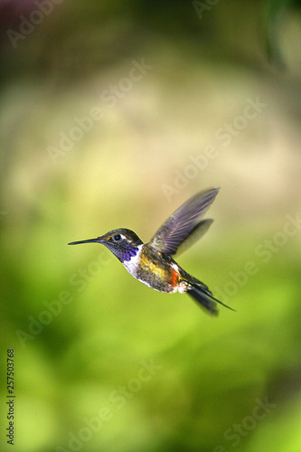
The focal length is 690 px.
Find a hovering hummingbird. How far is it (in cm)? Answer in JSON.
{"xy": [163, 251], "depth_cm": 27.5}
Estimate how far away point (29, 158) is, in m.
0.350
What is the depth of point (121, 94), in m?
0.351
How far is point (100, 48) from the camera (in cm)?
35.1
